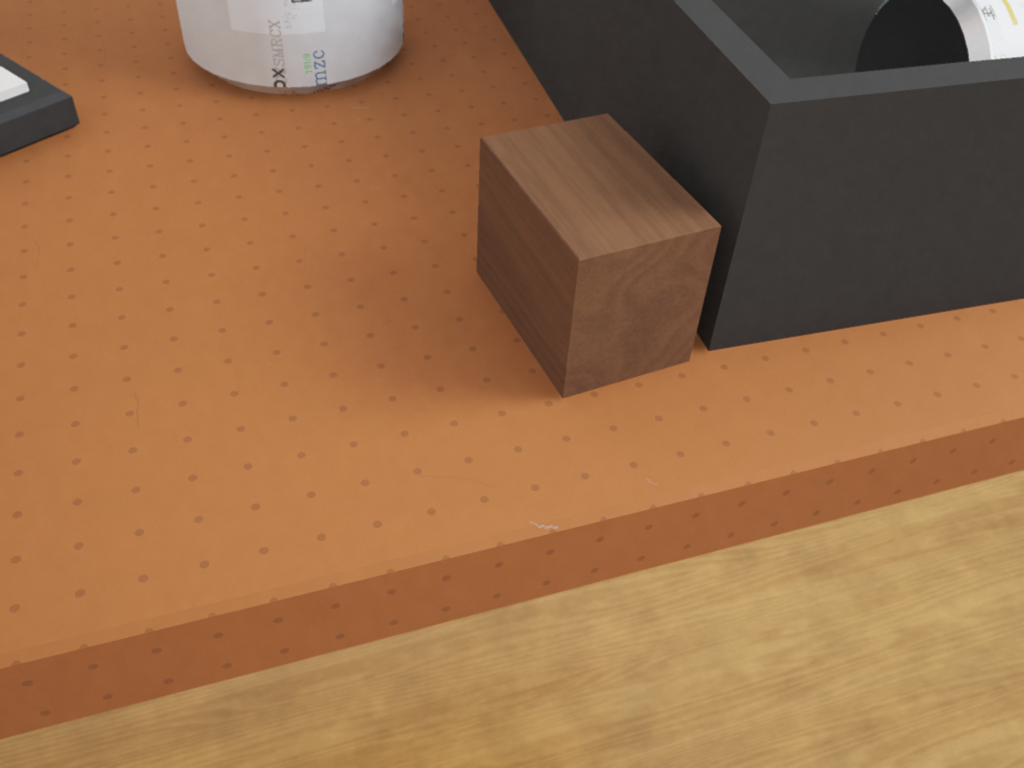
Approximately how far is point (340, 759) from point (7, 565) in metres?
1.01

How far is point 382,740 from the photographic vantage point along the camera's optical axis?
45.39 inches

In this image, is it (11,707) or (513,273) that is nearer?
(11,707)

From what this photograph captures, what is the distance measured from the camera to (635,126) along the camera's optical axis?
0.970 feet

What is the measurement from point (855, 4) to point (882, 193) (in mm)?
236

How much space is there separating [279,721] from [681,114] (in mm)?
1067

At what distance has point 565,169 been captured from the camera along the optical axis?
25.1cm

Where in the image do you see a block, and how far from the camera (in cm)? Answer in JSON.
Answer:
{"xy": [591, 251], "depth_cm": 22.6}

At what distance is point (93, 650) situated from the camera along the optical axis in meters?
0.20

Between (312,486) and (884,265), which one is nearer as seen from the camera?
(312,486)

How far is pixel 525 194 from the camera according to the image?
0.24 meters

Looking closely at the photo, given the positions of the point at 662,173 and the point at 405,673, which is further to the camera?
the point at 405,673

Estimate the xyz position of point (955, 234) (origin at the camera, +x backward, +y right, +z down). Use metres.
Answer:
(-0.267, 0.121, -0.041)

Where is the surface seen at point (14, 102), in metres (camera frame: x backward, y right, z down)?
(-0.323, -0.164, -0.093)

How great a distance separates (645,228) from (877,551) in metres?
1.28

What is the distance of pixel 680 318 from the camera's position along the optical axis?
25.4cm

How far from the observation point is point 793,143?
229 millimetres

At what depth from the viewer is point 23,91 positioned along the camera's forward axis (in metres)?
0.33
